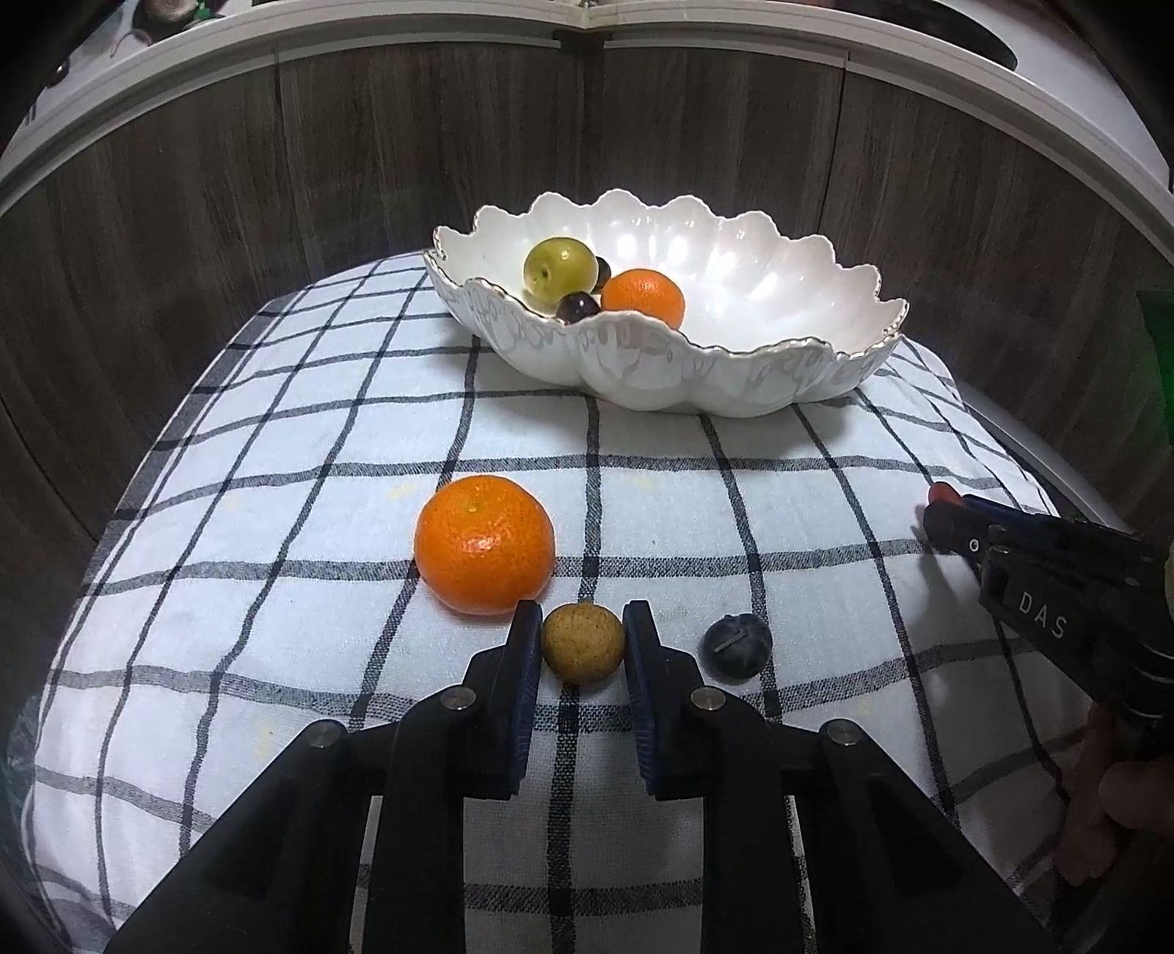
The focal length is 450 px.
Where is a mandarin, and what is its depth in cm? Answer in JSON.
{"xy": [483, 534], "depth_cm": 12.6}
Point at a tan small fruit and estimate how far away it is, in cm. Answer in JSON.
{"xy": [580, 634], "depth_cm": 10.9}
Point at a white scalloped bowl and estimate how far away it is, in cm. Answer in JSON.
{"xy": [780, 326], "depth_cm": 27.9}
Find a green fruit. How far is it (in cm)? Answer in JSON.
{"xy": [560, 266], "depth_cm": 25.4}
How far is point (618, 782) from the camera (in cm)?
10.6
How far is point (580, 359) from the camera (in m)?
0.168
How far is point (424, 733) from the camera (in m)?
0.066
